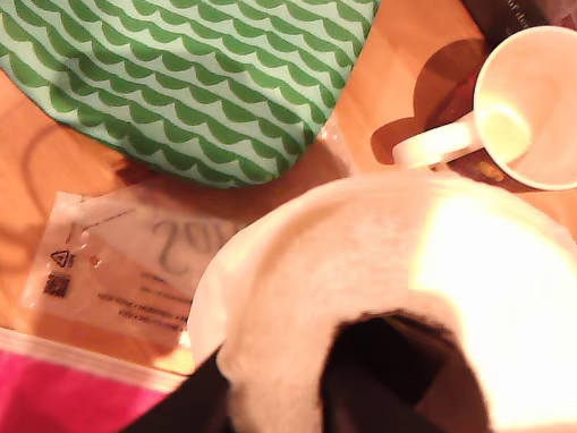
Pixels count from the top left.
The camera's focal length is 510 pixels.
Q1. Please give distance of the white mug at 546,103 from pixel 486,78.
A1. 5.8 centimeters

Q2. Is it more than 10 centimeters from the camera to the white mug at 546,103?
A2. yes

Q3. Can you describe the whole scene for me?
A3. A large white roll with a dark hole in the middle fills the foreground above a wooden surface. Behind it are a green item with a scalloped wave pattern, a clear plastic packet with printing on it, and a mug with a pale inside and handle. Something bright pink is at the lower left.

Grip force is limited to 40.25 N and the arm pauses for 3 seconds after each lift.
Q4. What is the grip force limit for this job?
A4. The grip force limit is 40.25 N.

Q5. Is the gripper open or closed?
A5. It looks partly closed, with its dark fingers on either side of the white roll's wall.

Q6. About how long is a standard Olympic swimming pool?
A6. An Olympic swimming pool is 50 metres long.

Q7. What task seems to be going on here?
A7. Picking up or moving a white roll.

